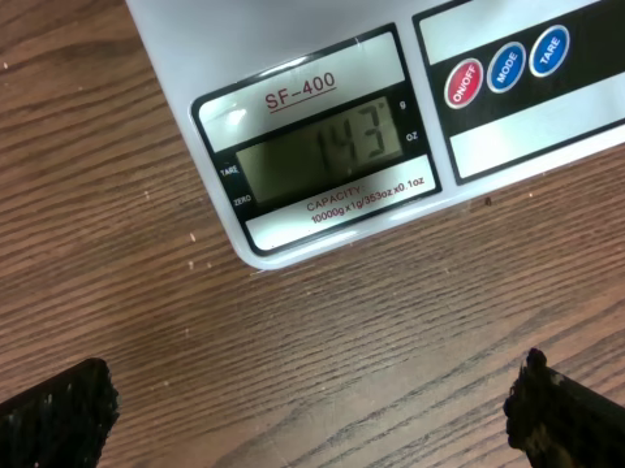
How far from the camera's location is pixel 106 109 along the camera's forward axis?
6.02 inches

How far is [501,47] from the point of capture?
5.16 inches

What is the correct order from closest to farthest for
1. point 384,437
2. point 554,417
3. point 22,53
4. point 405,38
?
point 554,417, point 405,38, point 22,53, point 384,437

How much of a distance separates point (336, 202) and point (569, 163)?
9.2 centimetres

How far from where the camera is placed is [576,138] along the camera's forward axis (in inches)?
5.53

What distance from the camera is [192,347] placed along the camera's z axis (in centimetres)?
16.9

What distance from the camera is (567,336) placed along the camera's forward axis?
0.170 meters

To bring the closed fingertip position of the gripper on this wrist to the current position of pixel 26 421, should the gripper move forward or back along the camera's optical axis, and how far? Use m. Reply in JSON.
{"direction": "back", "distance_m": 0.025}

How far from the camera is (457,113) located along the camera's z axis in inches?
5.37

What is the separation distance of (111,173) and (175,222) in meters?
0.029

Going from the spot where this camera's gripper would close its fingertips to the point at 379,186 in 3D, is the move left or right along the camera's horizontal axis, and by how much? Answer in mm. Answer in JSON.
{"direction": "right", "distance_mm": 21}

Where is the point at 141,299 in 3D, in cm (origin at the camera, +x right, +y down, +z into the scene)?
(-6.6, 2.6, 16.5)

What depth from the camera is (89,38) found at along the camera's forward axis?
0.149m

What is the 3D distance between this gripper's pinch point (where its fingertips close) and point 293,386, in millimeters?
83

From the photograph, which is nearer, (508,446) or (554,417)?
(554,417)

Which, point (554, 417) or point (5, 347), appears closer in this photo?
point (554, 417)

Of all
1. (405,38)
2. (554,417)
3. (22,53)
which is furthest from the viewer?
(22,53)

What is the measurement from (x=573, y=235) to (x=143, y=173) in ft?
0.545

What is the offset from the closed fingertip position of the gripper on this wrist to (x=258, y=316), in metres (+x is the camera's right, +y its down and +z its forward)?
(-0.023, -0.002, 0.072)

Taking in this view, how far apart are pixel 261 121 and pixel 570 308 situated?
142mm

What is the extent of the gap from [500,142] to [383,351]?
9.1 cm

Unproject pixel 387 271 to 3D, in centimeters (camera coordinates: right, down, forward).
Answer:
(2.9, 1.4, 16.4)

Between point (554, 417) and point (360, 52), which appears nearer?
point (554, 417)

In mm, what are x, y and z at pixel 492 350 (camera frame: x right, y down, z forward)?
(74, 48, 171)

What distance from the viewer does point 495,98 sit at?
0.136 m

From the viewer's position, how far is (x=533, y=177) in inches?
6.24

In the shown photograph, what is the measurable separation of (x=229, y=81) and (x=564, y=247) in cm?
13.9
